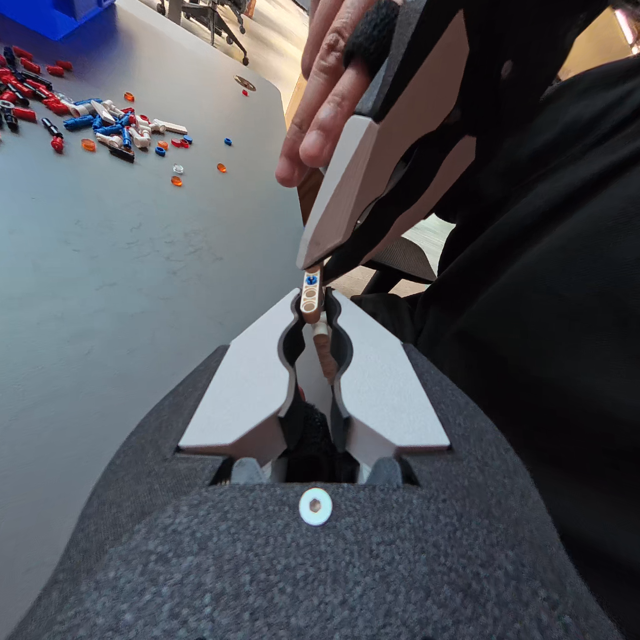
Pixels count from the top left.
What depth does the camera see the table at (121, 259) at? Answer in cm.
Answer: About 16.6 centimetres.
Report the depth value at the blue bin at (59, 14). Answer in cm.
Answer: About 23.4 centimetres.
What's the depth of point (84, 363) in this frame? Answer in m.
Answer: About 0.129 metres.
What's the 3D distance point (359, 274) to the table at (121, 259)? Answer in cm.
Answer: About 146.1 centimetres.
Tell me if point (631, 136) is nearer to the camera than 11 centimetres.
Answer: Nope.
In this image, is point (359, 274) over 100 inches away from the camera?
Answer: Nope.
